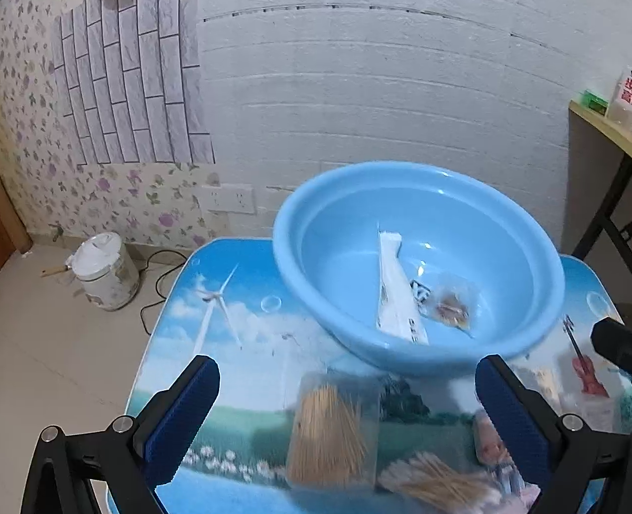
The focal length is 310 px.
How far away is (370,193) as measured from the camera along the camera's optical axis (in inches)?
13.12

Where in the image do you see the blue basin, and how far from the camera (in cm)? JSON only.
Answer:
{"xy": [418, 265], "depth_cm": 33.8}

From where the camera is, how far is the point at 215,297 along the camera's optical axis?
0.316 metres

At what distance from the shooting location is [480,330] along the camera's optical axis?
26.4cm

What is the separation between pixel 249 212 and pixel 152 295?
1.653ft

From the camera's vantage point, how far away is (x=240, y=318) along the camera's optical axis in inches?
11.61

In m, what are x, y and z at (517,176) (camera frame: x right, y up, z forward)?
(0.499, 0.209, 0.632)

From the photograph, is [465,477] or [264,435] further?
[264,435]

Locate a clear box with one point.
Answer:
(332, 434)

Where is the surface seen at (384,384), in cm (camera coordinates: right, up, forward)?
(5.6, -10.7, 23.7)

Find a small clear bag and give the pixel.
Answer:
(448, 305)

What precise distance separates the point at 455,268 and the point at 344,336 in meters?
0.215

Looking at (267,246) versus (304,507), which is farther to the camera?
(267,246)

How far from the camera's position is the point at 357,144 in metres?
0.686

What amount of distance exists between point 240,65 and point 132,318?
880 mm

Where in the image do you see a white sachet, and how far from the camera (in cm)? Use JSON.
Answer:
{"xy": [398, 290], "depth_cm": 29.0}

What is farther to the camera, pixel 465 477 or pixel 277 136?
pixel 277 136

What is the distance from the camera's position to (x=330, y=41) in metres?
0.530

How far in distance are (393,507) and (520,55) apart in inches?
30.25

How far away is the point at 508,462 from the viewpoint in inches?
6.27

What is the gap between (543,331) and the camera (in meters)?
0.157
